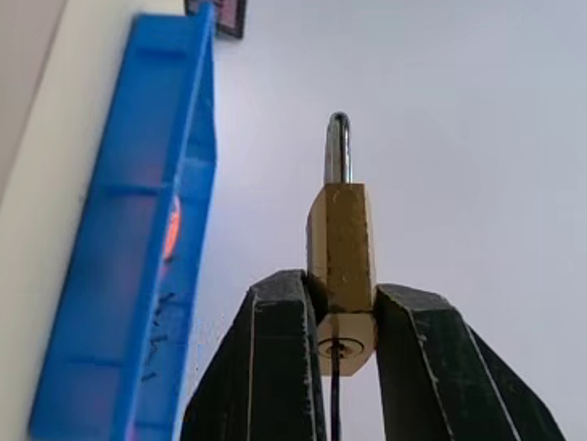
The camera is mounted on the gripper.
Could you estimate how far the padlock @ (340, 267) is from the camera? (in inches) 4.0 inches
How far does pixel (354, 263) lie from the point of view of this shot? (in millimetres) 101 millimetres
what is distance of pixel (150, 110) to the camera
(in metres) 0.439 metres
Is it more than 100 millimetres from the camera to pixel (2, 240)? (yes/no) yes
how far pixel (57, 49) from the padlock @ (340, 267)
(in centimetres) 28.6 centimetres
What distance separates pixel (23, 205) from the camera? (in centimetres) 31.1 centimetres
